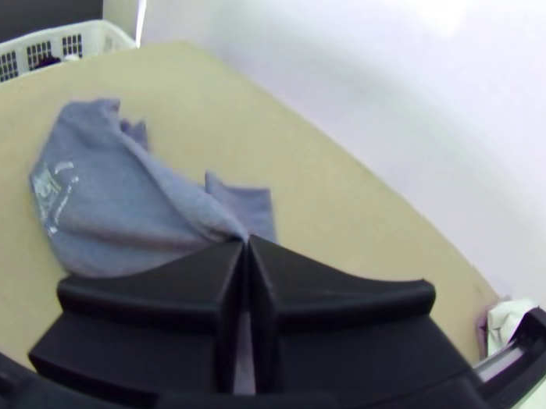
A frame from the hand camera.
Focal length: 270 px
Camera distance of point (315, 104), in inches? 21.8 inches
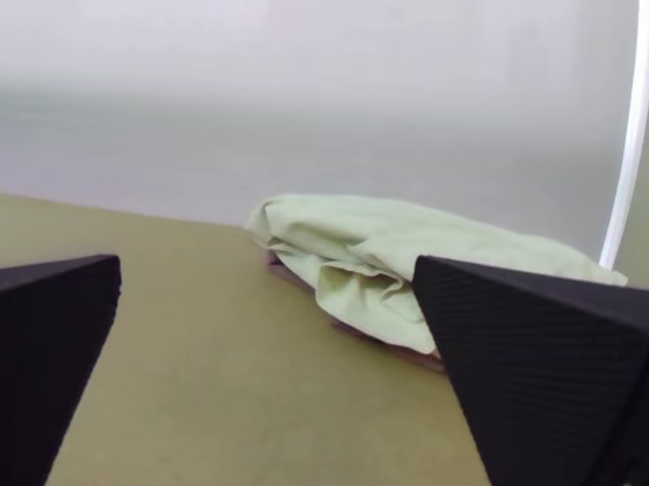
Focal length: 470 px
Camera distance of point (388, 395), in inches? 12.1 inches
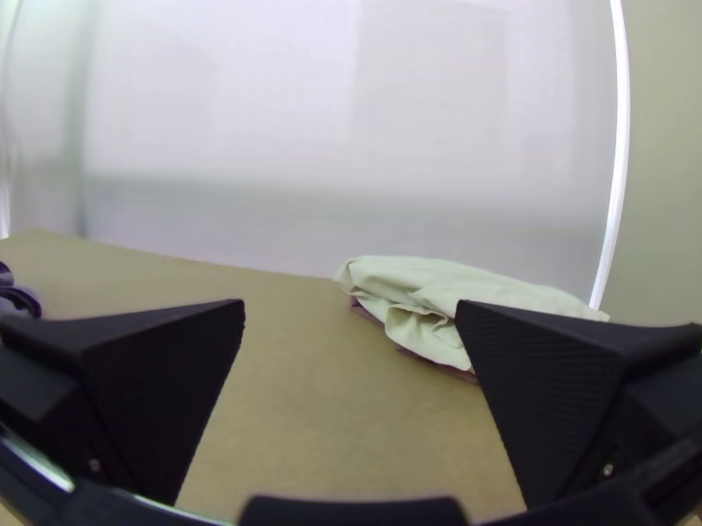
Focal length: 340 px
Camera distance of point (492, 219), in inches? 24.2 inches
